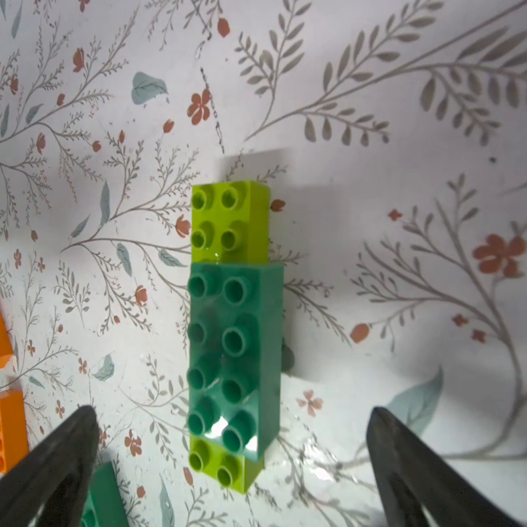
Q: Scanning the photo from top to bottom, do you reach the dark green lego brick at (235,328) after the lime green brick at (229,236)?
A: Yes.
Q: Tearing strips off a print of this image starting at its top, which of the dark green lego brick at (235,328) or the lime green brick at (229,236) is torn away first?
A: The lime green brick.
